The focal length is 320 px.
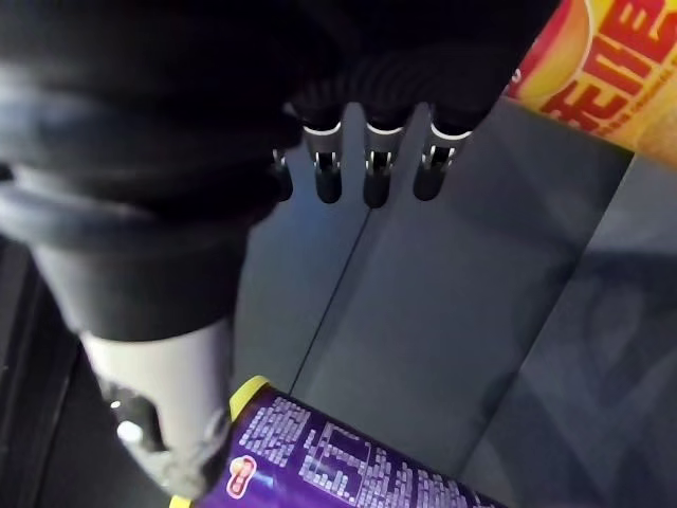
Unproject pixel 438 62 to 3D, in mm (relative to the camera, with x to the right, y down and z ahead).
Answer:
(22, -42, 65)

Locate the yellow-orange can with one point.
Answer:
(614, 64)

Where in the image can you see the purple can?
(349, 460)

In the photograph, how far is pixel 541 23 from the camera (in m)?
0.06

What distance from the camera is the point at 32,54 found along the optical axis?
34mm

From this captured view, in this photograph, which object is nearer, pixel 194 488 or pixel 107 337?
pixel 107 337

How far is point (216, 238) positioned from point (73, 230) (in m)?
0.02

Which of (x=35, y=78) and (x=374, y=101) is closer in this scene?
(x=35, y=78)

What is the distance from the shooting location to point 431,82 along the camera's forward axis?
0.231 feet

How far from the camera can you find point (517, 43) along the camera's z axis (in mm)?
64

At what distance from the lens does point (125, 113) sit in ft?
0.13

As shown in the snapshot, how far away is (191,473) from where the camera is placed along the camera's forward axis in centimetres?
7.3

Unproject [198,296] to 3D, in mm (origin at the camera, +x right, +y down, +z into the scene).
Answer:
(-23, 5, 57)

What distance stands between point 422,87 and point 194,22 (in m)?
0.05

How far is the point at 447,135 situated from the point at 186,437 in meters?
0.11

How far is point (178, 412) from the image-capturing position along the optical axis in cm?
6.5

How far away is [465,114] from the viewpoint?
86mm

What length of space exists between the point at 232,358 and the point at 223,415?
0.01m
